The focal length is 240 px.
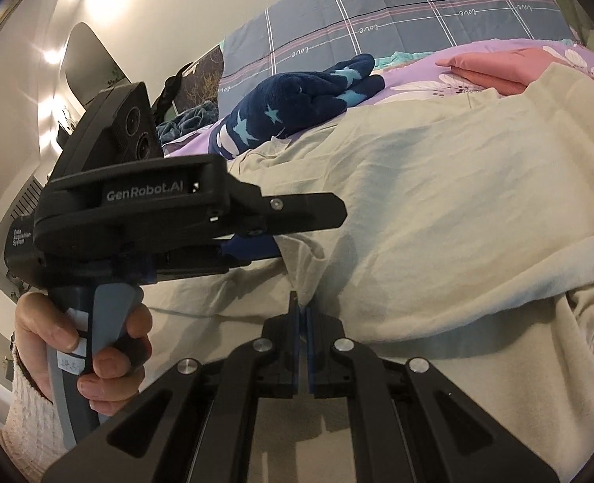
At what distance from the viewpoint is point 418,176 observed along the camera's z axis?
0.422ft

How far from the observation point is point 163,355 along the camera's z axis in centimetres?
14.7

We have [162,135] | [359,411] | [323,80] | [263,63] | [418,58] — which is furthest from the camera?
[162,135]

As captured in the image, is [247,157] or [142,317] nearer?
[142,317]

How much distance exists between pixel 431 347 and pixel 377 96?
293 mm

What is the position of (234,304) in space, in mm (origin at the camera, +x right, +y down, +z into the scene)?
(-40, 40, 149)

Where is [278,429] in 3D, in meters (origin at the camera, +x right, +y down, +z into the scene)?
(-0.008, 0.083, 0.082)

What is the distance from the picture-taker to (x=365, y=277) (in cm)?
11.2

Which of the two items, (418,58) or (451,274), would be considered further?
(418,58)

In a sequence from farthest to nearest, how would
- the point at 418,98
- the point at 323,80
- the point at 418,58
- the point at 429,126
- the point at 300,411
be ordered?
the point at 418,58, the point at 323,80, the point at 418,98, the point at 429,126, the point at 300,411

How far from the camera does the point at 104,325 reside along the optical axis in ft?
0.260

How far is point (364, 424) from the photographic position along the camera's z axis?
4.6 centimetres

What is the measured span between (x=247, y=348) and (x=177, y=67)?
1.742 metres

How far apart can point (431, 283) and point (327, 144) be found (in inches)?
6.23

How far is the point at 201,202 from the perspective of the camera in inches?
2.53

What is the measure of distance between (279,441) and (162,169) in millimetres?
114

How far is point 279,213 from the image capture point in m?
0.100

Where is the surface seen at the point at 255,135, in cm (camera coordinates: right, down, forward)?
(-6.0, -14.9, 31.7)

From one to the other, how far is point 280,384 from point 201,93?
1341mm

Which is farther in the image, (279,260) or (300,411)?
(279,260)

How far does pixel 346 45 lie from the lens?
57.5 centimetres

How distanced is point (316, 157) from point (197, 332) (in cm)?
16.7

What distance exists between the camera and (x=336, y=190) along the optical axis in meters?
0.159
